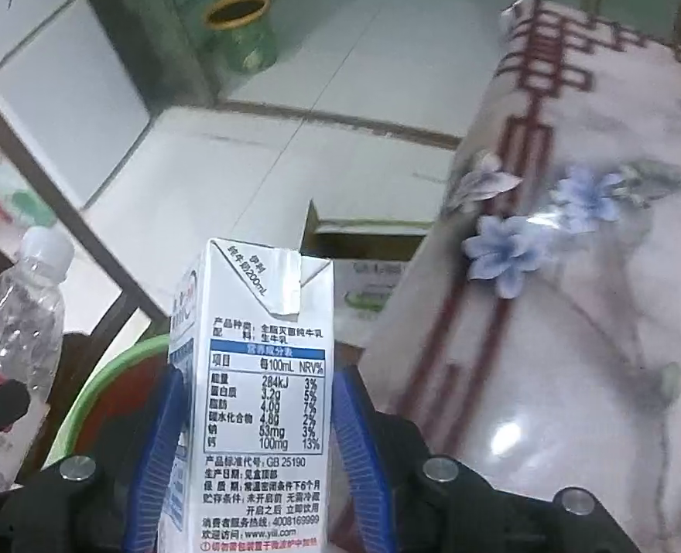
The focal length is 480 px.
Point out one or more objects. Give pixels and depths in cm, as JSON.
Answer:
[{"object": "table", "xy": [604, 361], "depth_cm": 26.6}, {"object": "small white milk carton", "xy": [252, 438], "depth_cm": 11.0}]

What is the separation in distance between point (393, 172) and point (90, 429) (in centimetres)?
115.1

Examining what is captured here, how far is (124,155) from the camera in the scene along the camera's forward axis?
159.0cm

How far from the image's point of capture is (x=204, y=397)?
4.26 inches

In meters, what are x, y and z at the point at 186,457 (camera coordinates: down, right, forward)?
(0.044, -0.035, 0.104)

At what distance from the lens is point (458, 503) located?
74mm

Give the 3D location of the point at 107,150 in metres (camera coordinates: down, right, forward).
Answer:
(-0.450, -0.814, 1.495)

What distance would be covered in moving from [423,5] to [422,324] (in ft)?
6.634

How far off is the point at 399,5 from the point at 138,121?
125.5 cm

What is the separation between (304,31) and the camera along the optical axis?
6.082 feet

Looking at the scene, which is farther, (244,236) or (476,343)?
(244,236)

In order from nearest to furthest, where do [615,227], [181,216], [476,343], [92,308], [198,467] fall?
[198,467], [476,343], [615,227], [92,308], [181,216]

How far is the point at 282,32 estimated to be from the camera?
188.5 cm

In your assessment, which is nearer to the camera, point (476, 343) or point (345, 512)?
point (345, 512)

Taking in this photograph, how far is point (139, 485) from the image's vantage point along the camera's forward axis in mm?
74

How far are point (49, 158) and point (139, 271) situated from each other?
1.604ft

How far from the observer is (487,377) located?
0.273 metres

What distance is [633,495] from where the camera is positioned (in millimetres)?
220
